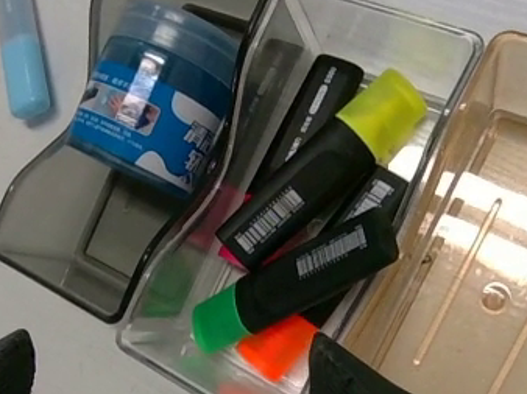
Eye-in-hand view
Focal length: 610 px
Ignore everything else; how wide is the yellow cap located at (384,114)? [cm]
3.2 centimetres
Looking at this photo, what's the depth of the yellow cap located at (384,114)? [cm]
25.9 centimetres
